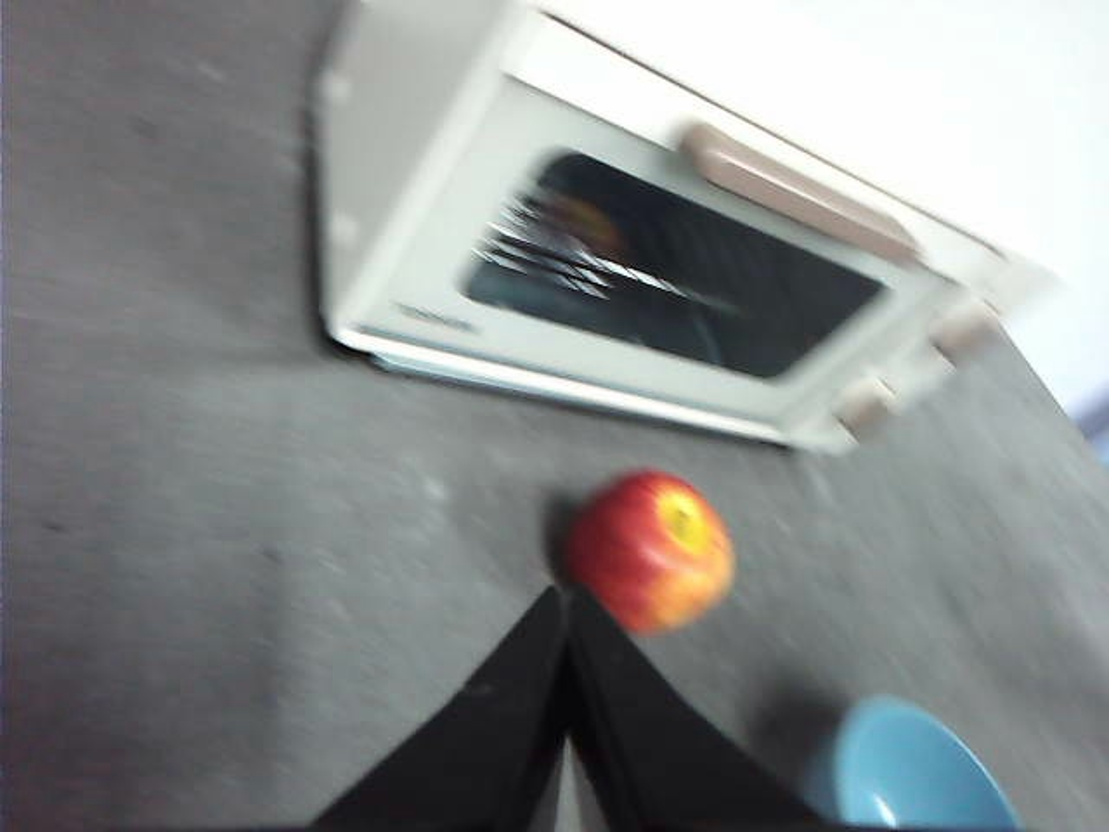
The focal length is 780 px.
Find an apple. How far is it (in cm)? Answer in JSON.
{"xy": [648, 545], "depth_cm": 35.2}
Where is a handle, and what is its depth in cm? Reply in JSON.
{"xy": [725, 163], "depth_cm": 29.3}
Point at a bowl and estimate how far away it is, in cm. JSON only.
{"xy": [891, 770], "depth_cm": 39.6}
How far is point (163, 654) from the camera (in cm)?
27.1
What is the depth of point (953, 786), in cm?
38.7
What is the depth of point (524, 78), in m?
0.275
